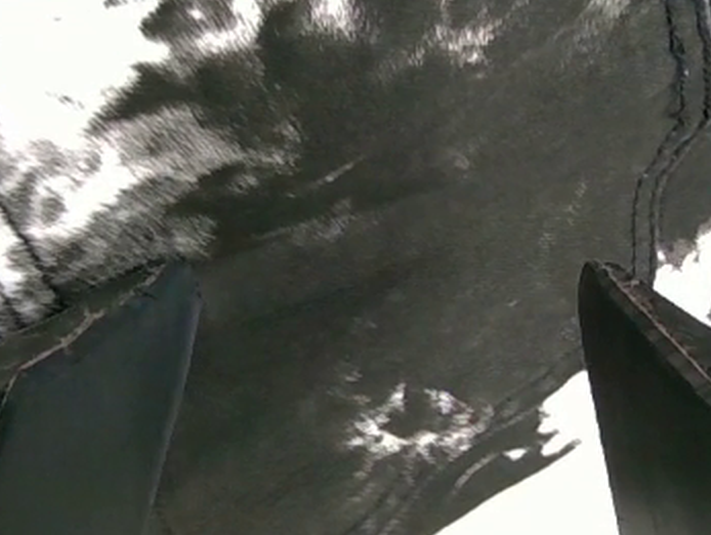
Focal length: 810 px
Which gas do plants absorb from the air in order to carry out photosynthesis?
Plants absorb carbon dioxide for photosynthesis.
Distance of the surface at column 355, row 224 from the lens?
The distance from the camera to the surface at column 355, row 224 is 169 millimetres.
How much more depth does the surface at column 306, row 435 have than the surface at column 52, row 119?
Compared with the surface at column 52, row 119, the surface at column 306, row 435 is farther from the lens by 66 millimetres.
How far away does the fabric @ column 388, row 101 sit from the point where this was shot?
From the lens, the fabric @ column 388, row 101 is about 154 millimetres away.
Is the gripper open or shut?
The gripper is open.
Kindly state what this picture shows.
The picture shows a close view of dark grey, fabric-like material between two dark gripper fingers, with bright white areas around it.
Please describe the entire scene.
A dark grey, fabric-like material fills most of the view, with pale, glaring patches at the upper left and paired lines resembling stitching at the upper right. Two dark gripper fingers extend into view from the lower left and lower right, with a wide gap between them. Very bright white areas appear at the lower right, and a pale, roughly ring-shaped mark is visible near the bottom centre.
